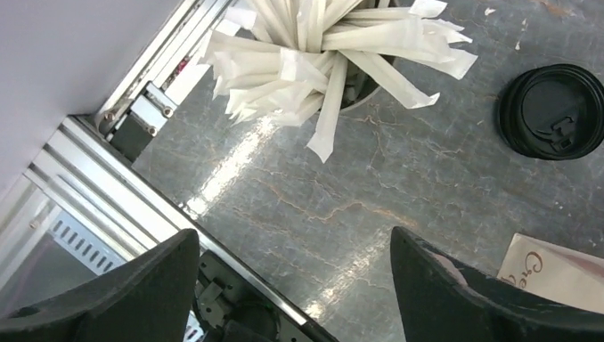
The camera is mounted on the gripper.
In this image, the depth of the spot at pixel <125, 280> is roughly 92mm.
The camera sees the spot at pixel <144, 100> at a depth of 446mm.
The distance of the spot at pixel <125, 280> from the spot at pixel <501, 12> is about 445mm.
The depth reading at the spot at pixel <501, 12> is 406mm.
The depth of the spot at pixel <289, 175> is 434mm.
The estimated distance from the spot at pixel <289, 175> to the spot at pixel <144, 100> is 189mm.
